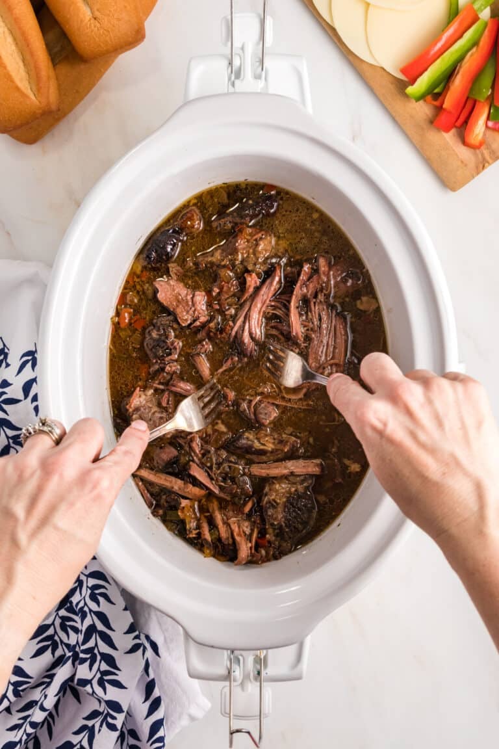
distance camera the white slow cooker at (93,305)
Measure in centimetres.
about 59.0 cm
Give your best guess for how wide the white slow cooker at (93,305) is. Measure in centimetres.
about 26.0 cm
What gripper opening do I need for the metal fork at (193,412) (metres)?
about 0.023 m
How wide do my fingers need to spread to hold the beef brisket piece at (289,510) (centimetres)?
about 3.6 cm
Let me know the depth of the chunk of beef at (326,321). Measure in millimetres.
about 605 mm
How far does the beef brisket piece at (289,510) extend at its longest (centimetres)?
about 5.1 cm
